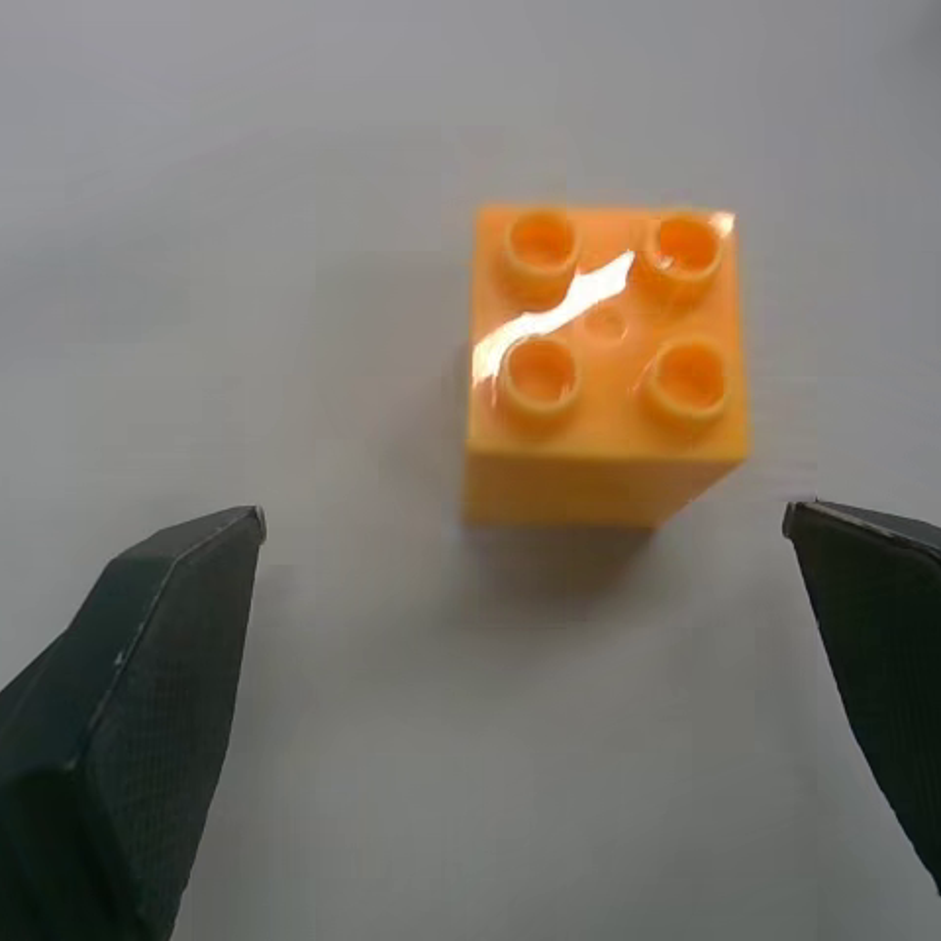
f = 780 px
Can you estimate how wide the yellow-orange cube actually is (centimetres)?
To grasp the yellow-orange cube, the gripper must open about 3.1 cm.

